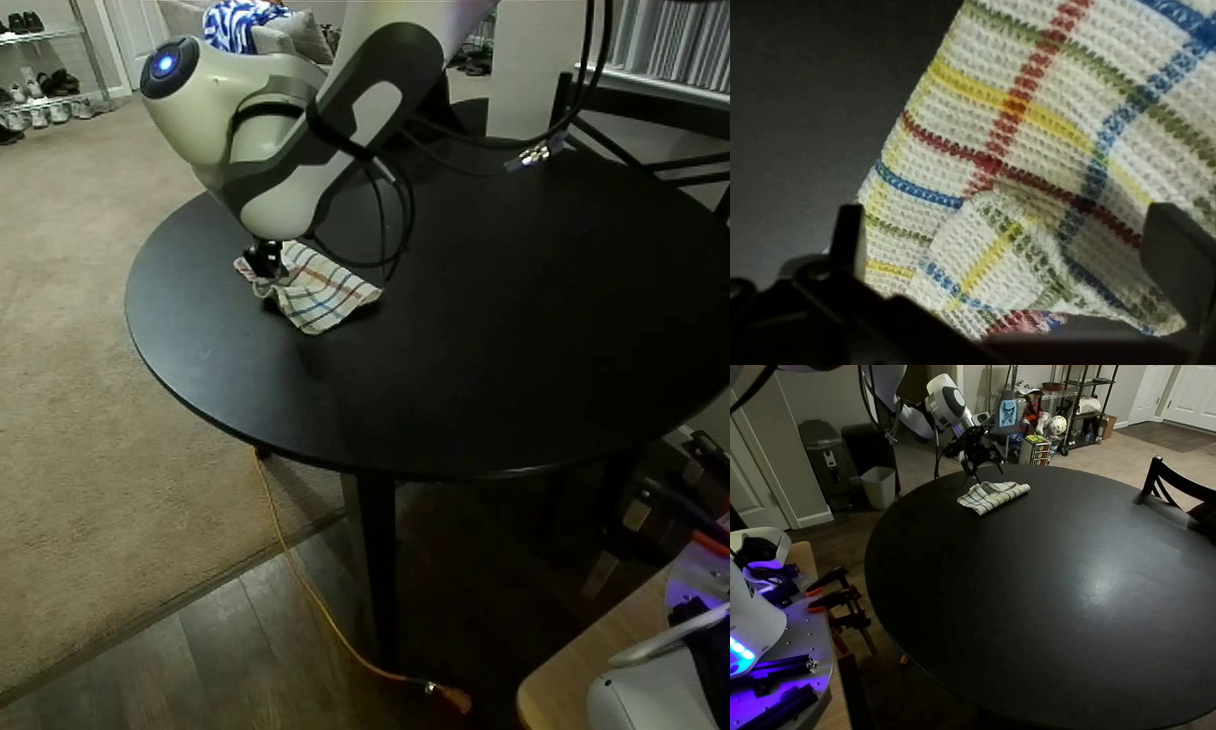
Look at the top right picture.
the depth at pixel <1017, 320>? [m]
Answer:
0.264 meters.
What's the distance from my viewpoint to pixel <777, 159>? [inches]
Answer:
12.1 inches from the camera.
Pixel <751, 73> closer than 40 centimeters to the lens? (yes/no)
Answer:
Yes
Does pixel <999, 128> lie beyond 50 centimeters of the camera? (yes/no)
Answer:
No
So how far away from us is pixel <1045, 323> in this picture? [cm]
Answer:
It's 25.7 centimeters away.
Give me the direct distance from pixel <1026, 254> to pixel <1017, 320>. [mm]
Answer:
My estimate is 61 millimeters.
